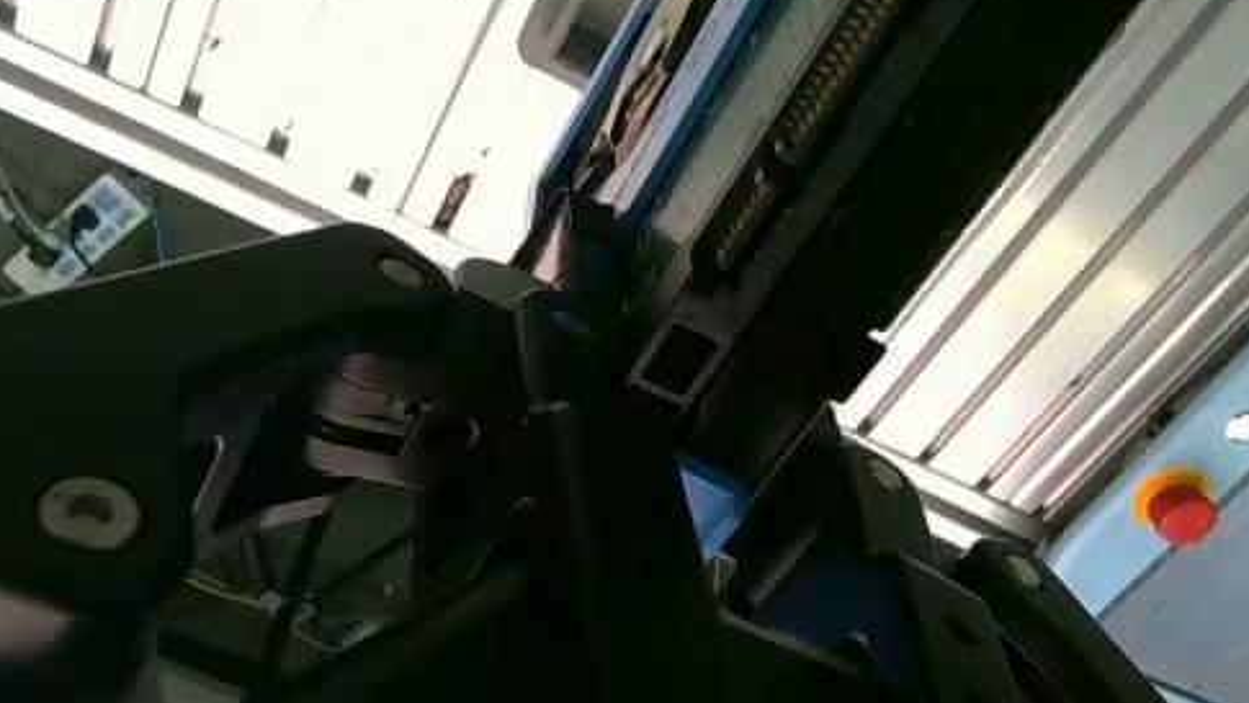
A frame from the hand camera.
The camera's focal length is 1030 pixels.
The estimated width of the red button is 3.0 centimetres.
